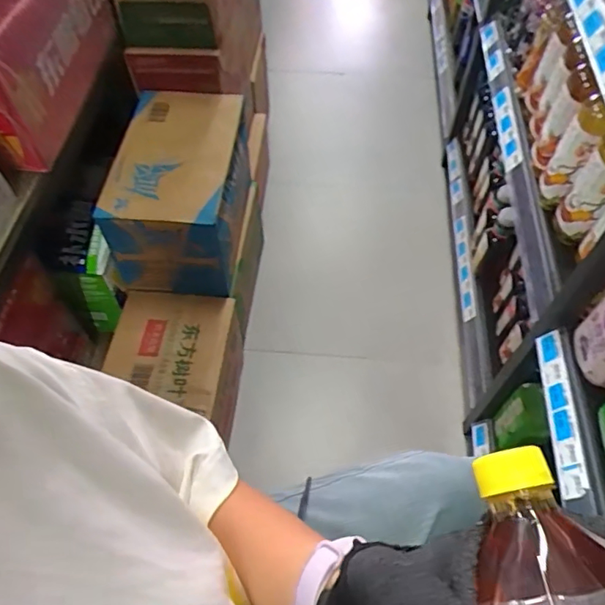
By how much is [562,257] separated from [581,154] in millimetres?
180

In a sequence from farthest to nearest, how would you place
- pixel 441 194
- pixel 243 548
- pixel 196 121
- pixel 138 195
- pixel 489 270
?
1. pixel 441 194
2. pixel 489 270
3. pixel 196 121
4. pixel 138 195
5. pixel 243 548

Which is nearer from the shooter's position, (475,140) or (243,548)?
(243,548)

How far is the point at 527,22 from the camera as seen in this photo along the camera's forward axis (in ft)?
3.333

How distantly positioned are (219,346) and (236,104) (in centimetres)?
48.7

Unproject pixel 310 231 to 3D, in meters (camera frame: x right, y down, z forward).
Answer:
(0.028, -0.235, 1.679)

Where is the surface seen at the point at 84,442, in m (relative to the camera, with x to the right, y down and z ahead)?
(-0.105, 0.067, 0.245)

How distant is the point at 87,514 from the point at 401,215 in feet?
4.788

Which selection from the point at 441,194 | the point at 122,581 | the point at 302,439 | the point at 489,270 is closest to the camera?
the point at 122,581

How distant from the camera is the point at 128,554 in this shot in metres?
0.244

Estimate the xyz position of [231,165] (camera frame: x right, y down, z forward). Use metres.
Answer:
(-0.140, -0.271, 1.014)

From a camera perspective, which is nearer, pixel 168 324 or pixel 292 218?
pixel 168 324

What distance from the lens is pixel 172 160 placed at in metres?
0.943

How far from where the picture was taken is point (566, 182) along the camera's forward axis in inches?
32.35

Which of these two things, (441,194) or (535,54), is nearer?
(535,54)

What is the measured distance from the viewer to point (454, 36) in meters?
1.651

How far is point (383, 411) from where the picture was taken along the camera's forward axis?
1.293 m

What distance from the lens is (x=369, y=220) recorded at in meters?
1.631

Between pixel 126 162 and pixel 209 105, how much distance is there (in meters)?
0.211

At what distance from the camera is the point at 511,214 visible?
1074 mm

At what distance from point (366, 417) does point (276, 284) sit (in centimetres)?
55.3

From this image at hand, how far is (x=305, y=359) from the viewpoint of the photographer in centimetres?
127.6

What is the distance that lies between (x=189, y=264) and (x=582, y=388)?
2.261ft
